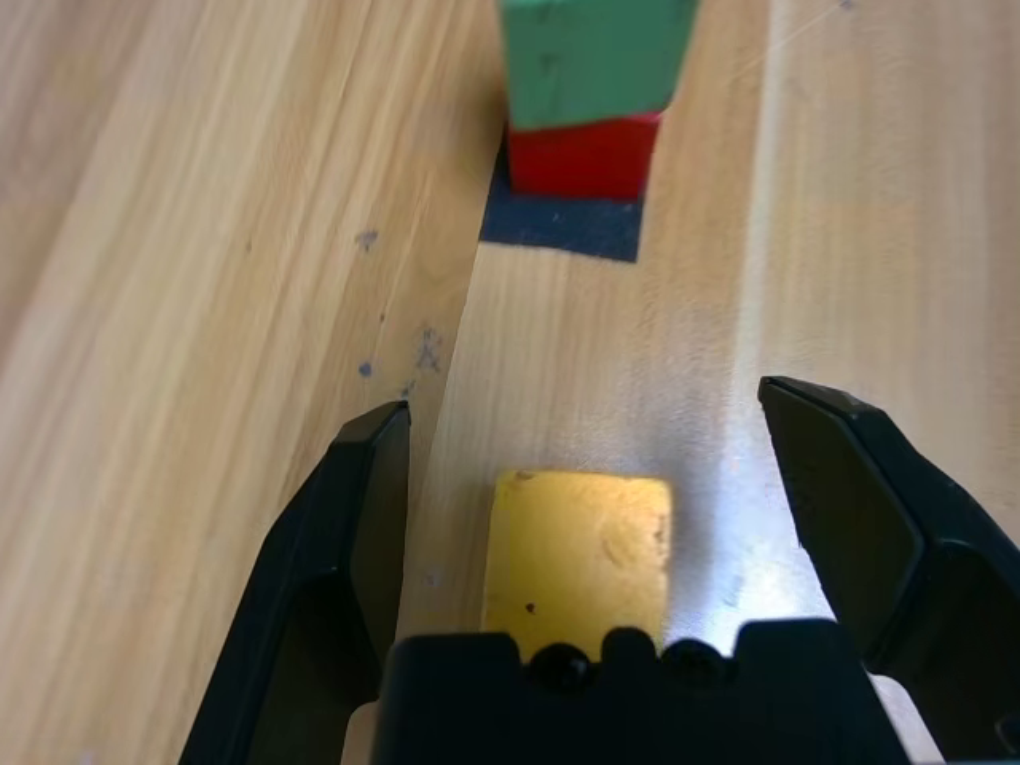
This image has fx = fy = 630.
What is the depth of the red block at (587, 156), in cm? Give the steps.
Actual size ~ 4.0 cm
Opposite edges: (509, 156), (651, 156)
Apparent size = 651 - 509 = 142 px
Depth = focal length * actual size / apparent size = 630 * 4.0 / 142 = 17.7 cm
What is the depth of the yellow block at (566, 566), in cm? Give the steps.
Actual size ~ 3.8 cm
Opposite edges: (486, 562), (664, 571)
Apparent size = sqrt((664 - 486)**2 + (571 - 562)**2) = 178 px
Depth = focal length * actual size / apparent size = 630 * 3.8 / 178 = 13.4 cm
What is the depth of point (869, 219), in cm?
19.5
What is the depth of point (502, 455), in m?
0.18
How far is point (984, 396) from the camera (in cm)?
18.0
